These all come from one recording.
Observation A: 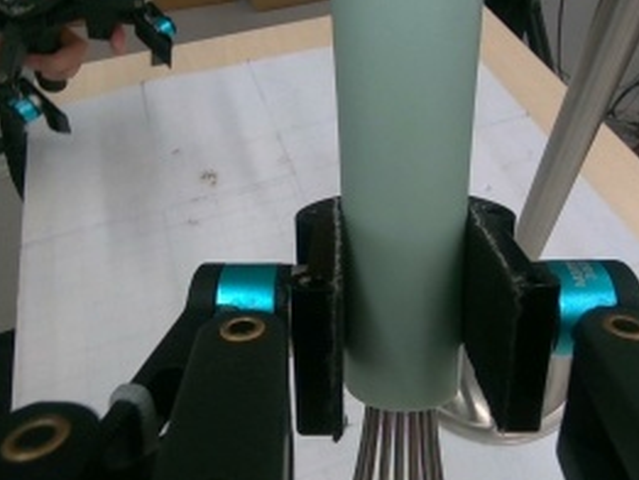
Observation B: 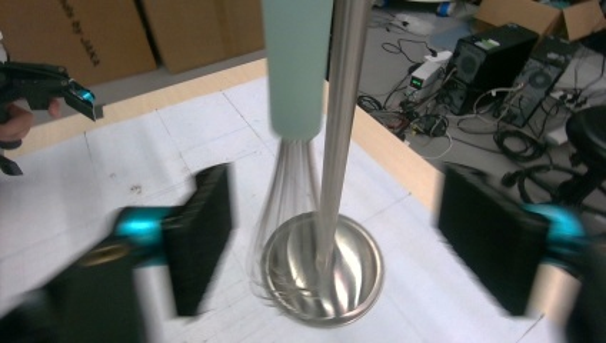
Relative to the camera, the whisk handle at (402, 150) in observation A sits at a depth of 3 in.
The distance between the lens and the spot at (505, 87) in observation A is 23 in.
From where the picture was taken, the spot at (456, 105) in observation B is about 64 in away.
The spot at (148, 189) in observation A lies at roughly 20 in from the camera.
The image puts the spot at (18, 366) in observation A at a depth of 16 in.
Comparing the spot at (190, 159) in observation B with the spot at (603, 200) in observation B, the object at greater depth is the spot at (603, 200) in observation B.
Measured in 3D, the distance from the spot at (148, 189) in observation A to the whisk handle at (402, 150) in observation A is 18 in.
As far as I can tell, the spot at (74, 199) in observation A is 20 in from the camera.
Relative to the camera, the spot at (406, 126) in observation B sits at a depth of 62 in.
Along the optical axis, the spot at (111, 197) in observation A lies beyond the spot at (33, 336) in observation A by 3 in.
